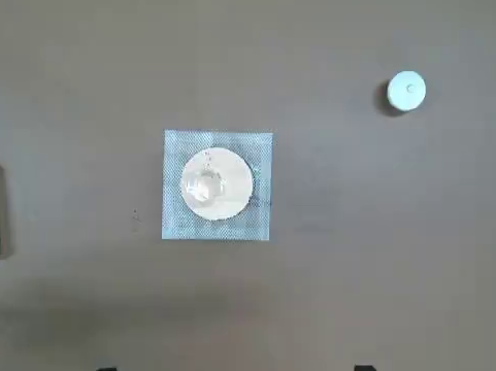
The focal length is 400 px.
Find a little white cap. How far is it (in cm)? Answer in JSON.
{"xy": [406, 89], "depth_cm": 53.9}
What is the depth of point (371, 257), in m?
0.596
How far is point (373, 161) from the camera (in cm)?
58.2
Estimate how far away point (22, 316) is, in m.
0.614
